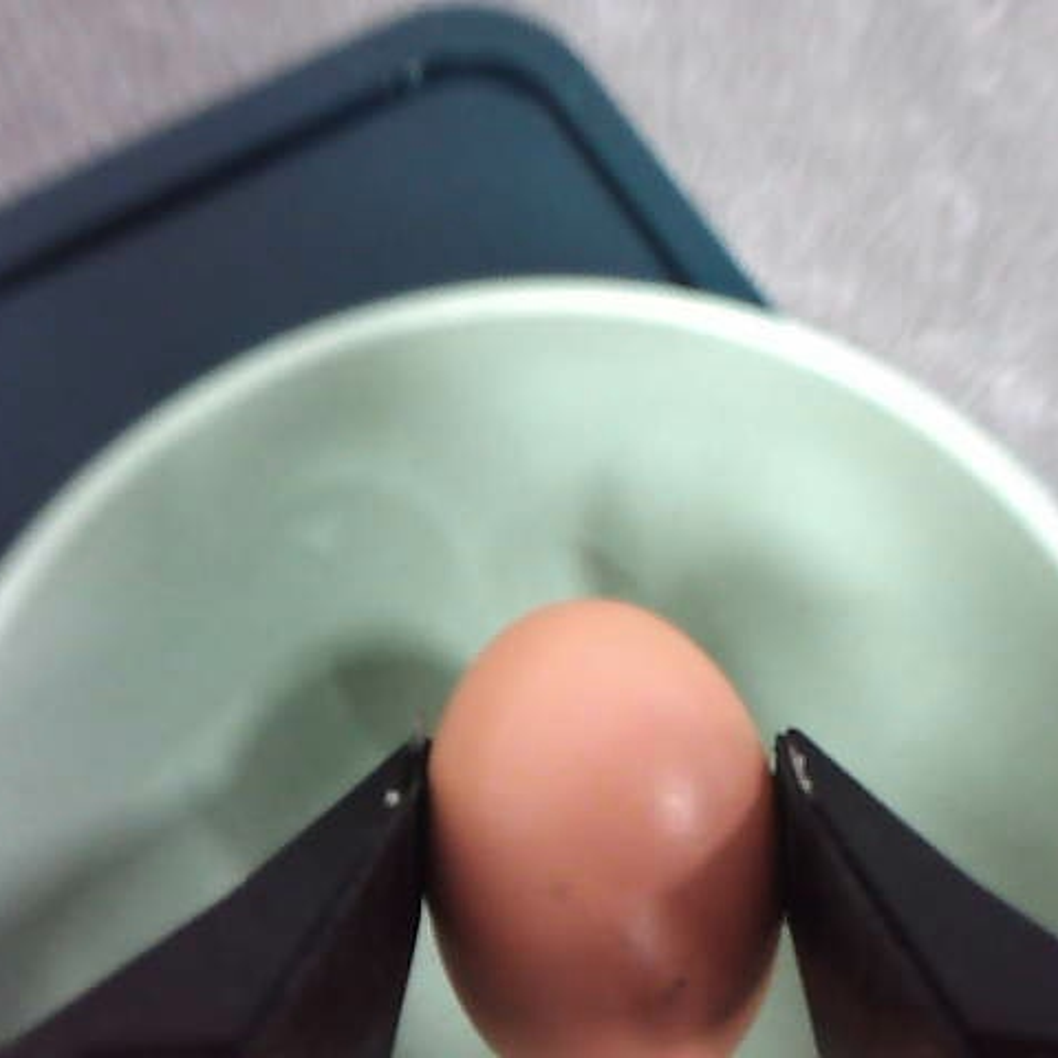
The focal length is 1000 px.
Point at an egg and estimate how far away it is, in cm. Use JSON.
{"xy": [607, 880], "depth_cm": 9.8}
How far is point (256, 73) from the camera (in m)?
0.19
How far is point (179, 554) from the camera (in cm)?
11.6
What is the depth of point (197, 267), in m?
0.18
